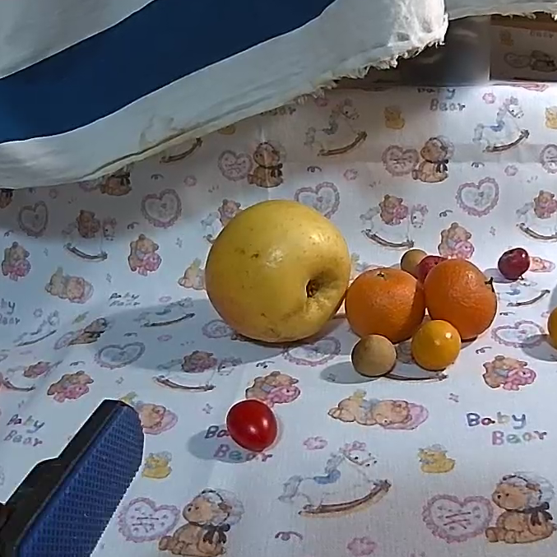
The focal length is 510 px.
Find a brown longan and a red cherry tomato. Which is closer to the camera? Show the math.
Brown longan: at (373, 354), depth ~ 27.2 cm
Red cherry tomato: at (252, 424), depth ~ 22.2 cm
Comparison: 22.2 < 27.2
Closer: red cherry tomato
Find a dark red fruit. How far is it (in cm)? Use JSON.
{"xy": [512, 263], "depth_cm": 37.4}
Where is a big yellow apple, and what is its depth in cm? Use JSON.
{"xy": [278, 271], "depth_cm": 27.5}
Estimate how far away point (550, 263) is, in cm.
40.1
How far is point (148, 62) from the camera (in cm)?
31.2
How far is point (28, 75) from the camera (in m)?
0.303
